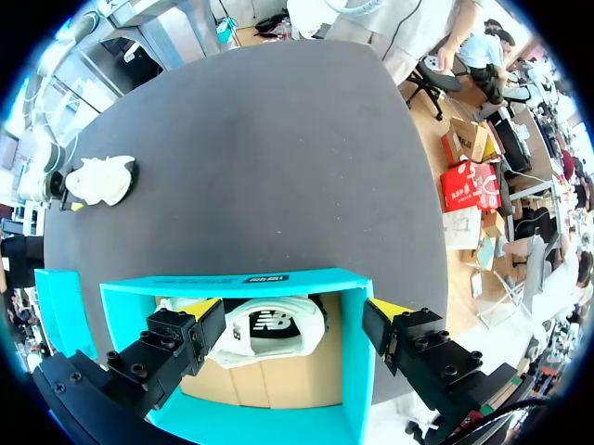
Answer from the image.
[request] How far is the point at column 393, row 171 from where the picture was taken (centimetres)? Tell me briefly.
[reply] The camera is 33.2 centimeters from the point at column 393, row 171.
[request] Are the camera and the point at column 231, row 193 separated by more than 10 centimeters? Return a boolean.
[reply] true
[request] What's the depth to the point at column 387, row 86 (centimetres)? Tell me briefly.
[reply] Approximately 36.2 centimeters.
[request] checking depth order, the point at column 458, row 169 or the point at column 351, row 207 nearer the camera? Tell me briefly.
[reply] The point at column 351, row 207 is in front.
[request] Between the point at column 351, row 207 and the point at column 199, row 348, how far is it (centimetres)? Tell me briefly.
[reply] Approximately 30.4 centimeters.
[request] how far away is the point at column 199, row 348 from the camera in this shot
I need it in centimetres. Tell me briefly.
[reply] The camera is 6.9 centimeters from the point at column 199, row 348.
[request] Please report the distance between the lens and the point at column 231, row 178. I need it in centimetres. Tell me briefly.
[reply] Close to 33.4 centimeters.
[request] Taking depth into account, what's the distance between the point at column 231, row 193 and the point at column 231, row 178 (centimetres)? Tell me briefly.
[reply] The distance is about 2.8 centimeters.
